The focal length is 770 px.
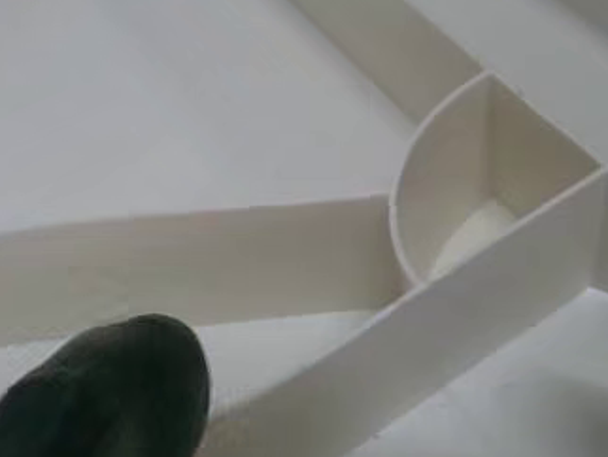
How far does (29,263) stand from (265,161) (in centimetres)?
5.4

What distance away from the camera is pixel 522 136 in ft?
0.492

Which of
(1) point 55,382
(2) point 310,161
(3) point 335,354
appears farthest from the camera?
(2) point 310,161

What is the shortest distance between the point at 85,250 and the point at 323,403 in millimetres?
54

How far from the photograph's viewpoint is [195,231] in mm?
146

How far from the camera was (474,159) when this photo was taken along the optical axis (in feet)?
0.514

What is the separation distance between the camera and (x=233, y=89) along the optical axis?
0.195 meters

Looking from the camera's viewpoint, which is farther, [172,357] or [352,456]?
[352,456]

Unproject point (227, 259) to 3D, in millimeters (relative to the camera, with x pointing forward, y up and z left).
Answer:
(149, -6, 14)

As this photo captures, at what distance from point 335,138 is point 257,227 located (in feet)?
0.125

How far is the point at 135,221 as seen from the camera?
14.8 cm

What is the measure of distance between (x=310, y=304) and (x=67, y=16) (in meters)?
0.126

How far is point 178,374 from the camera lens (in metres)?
0.090

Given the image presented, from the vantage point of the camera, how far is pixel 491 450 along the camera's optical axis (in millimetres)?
127

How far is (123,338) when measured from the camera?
88 mm

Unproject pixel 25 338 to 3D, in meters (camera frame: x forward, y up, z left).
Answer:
(0.152, -0.022, 0.053)

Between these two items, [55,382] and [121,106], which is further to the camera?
[121,106]

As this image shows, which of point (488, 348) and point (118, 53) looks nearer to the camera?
point (488, 348)

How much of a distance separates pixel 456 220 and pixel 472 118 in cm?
2.1

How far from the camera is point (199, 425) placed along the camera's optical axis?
0.317ft

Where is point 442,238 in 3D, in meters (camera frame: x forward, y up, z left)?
(0.152, -0.002, -0.028)

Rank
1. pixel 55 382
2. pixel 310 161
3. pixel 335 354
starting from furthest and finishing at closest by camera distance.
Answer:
pixel 310 161, pixel 335 354, pixel 55 382
